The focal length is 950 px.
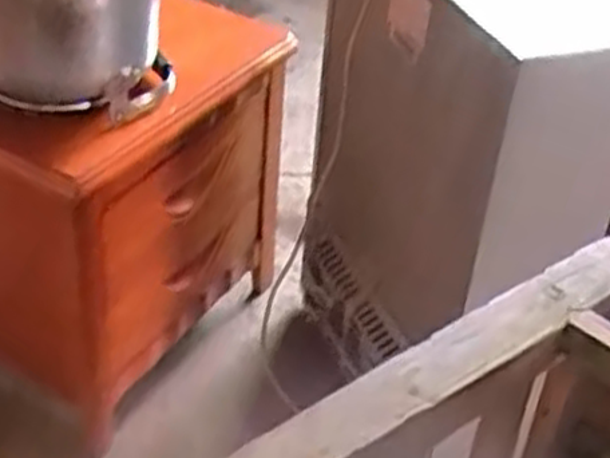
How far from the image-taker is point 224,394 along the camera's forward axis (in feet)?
4.611

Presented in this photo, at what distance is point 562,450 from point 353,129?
23.17 inches

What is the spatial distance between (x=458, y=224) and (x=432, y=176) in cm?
7.3

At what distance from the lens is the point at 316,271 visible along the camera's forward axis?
1447 mm

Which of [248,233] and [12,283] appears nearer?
[12,283]

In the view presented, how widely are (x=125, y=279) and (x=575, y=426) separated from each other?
60.9 cm

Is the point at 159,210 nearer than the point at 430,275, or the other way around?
the point at 159,210

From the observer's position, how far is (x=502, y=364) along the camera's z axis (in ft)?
2.090

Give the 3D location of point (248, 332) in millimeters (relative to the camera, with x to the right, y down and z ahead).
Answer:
(-93, 168, 1545)

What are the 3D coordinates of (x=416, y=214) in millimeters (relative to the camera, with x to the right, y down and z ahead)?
(155, -20, 1322)

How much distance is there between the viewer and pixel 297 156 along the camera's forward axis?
76.42 inches

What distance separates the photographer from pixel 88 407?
1.286 metres

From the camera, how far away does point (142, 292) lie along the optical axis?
127.2 cm

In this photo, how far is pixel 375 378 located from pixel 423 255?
760mm

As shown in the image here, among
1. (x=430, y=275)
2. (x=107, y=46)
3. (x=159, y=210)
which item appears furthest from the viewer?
(x=430, y=275)

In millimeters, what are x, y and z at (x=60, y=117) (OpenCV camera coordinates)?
(-292, -134, 1124)

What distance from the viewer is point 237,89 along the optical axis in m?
1.301

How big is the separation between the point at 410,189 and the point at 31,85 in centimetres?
52.2

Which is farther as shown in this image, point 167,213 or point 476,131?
point 167,213

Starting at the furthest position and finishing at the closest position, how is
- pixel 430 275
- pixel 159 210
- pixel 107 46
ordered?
pixel 430 275 > pixel 159 210 > pixel 107 46

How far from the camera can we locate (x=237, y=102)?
52.49 inches

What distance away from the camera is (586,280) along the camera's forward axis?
0.718 m

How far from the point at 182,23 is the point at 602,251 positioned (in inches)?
29.57
